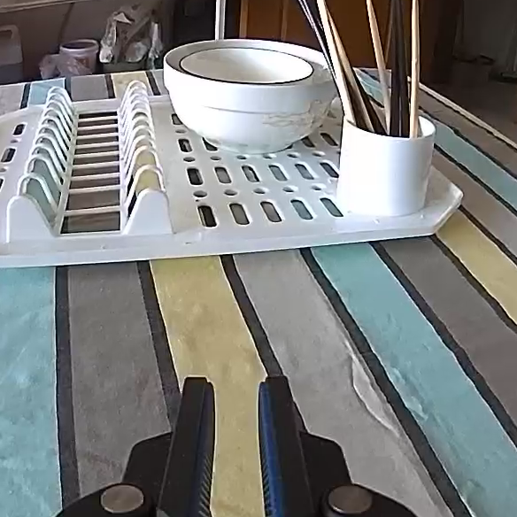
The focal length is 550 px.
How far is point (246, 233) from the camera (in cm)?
35.5
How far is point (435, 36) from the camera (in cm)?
316.0
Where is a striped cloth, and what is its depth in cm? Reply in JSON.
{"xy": [511, 366], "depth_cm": 27.5}
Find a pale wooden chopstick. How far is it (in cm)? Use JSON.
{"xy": [388, 118], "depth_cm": 39.6}
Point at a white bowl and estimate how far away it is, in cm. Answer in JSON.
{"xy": [245, 94], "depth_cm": 40.2}
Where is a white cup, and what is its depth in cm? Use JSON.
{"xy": [382, 178], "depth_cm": 36.8}
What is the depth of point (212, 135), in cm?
44.7
